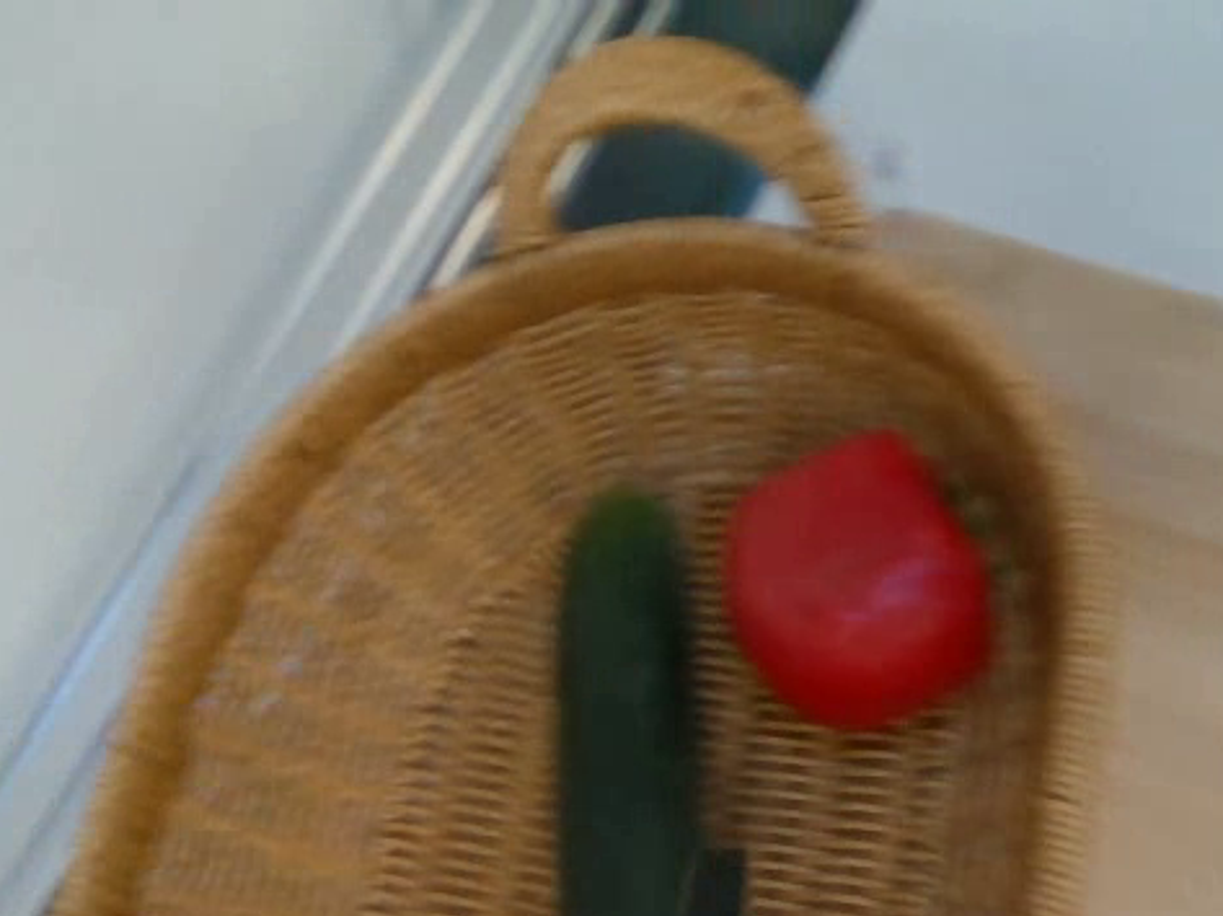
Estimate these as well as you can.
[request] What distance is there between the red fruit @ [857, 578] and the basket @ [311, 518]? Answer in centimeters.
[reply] 17.4 cm.
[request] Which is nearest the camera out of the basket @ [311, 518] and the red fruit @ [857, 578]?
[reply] The red fruit.
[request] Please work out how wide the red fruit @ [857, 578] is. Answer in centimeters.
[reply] 6.4 cm.
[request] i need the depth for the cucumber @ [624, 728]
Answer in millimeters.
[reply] 409 mm.
